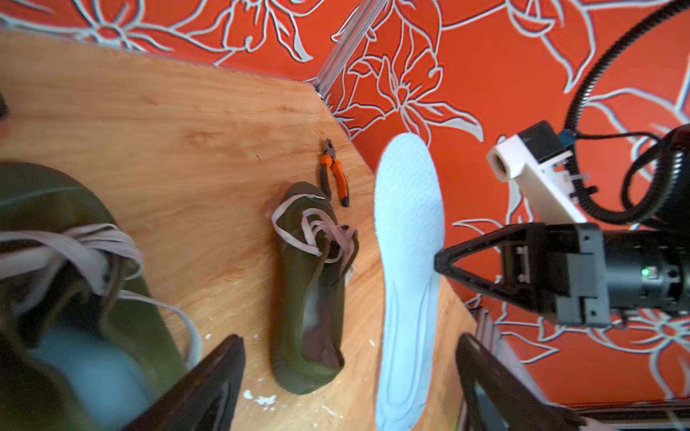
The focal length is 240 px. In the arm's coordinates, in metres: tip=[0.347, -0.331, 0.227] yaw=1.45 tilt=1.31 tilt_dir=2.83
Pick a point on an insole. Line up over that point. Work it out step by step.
Insole: at (101, 371)
Spot straight below the gripper: (211, 409)
Error right in the picture ≈ -0.083 m
Error up in the picture ≈ 0.007 m
Picture right, in the arm's axes = (cos(yaw), sin(yaw)) = (cos(1.45), sin(1.45)) = (0.121, 0.993)
Picture up, in the arm's axes = (-sin(yaw), cos(yaw)) = (-0.993, 0.121)
Move = error right * picture right + error up * picture up = -0.083 * (0.121, 0.993) + 0.007 * (-0.993, 0.121) = (-0.017, -0.082) m
Target = tip + move = (0.347, -0.331) + (-0.017, -0.082) = (0.330, -0.413) m
Length of the move = sqrt((-0.017)^2 + (-0.082)^2) = 0.084 m
Lined up before moving (within 0.02 m)? 0.084 >= 0.02, so no
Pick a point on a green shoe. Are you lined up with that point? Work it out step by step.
Green shoe: at (320, 246)
Spot straight below the gripper: (211, 409)
Error right in the picture ≈ 0.054 m
Error up in the picture ≈ 0.148 m
Picture right, in the arm's axes = (cos(yaw), sin(yaw)) = (cos(1.45), sin(1.45)) = (0.121, 0.993)
Picture up, in the arm's axes = (-sin(yaw), cos(yaw)) = (-0.993, 0.121)
Move = error right * picture right + error up * picture up = 0.054 * (0.121, 0.993) + 0.148 * (-0.993, 0.121) = (-0.140, 0.072) m
Target = tip + move = (0.347, -0.331) + (-0.140, 0.072) = (0.207, -0.259) m
Length of the move = sqrt((-0.140)^2 + 0.072^2) = 0.157 m
Lined up (within 0.02 m)? 0.157 >= 0.02, so no
